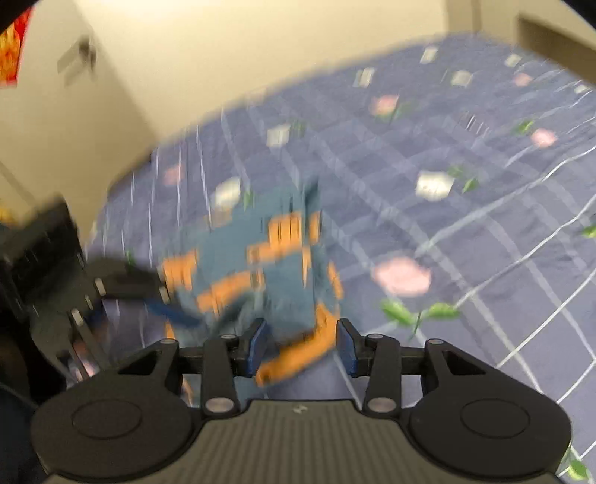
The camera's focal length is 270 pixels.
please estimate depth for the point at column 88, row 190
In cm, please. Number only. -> 100.4
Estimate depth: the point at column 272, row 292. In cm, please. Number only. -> 26.0
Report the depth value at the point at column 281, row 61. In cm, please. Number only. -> 116.7
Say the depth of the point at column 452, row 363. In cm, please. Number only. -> 7.6
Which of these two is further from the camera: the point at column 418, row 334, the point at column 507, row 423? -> point at column 418, row 334
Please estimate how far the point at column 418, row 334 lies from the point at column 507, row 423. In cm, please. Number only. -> 17.5
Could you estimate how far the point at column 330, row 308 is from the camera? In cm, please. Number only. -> 24.0
